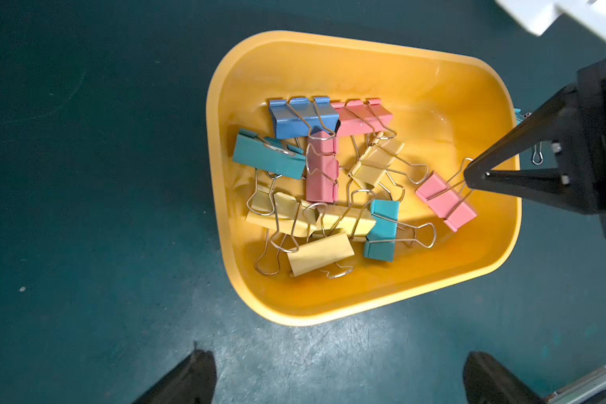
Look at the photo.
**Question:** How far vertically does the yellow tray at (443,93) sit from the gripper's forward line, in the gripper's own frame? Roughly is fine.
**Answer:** 7 centimetres up.

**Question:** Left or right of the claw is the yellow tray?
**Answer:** Right.

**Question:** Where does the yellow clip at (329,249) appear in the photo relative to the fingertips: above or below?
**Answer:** Above.

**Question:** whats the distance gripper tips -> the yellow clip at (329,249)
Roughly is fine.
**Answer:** 11 centimetres.

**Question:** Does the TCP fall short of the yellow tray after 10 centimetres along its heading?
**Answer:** Yep.

